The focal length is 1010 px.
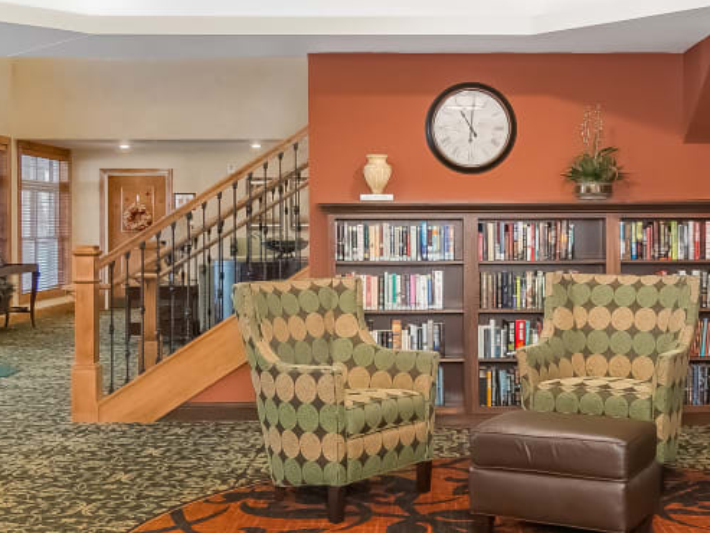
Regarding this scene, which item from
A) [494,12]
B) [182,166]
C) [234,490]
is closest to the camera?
[234,490]

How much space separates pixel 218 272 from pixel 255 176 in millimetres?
5746

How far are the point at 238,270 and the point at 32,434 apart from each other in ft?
9.03

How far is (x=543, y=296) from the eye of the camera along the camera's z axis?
22.8 feet

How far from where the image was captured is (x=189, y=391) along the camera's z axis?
7370 millimetres

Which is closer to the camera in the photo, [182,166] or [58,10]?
[58,10]

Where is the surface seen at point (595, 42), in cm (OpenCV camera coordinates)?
(166, -154, 678)

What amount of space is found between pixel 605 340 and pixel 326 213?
7.75 feet

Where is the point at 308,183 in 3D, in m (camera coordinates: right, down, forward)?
(-0.33, -0.61, 7.43)

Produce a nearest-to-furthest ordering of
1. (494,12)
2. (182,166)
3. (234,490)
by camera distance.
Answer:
(234,490) → (494,12) → (182,166)

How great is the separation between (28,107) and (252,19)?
8.36m

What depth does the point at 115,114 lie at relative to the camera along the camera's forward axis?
14.0 m

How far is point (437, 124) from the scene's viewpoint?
7354 millimetres

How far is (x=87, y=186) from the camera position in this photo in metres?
16.2

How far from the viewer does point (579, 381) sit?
17.9 feet

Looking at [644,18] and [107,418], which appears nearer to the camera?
[644,18]

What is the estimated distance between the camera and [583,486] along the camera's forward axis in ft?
13.7

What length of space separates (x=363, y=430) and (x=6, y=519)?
1.74 meters

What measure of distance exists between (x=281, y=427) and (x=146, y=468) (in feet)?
4.17

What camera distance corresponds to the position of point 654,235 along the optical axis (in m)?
6.95

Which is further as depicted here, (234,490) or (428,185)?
(428,185)

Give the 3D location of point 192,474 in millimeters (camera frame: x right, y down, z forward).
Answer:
(-894, 1156, 5790)

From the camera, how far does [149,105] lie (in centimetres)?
1390
